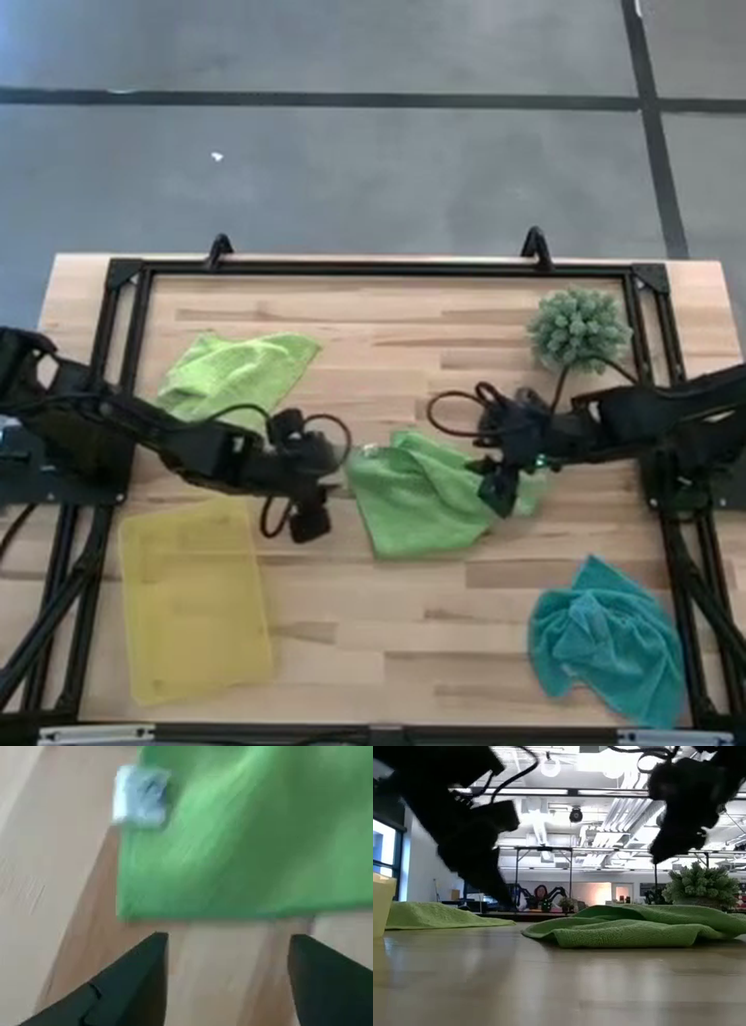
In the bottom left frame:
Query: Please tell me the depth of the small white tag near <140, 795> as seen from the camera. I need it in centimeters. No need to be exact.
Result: 16
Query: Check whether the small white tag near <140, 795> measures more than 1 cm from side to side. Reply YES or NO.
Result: YES
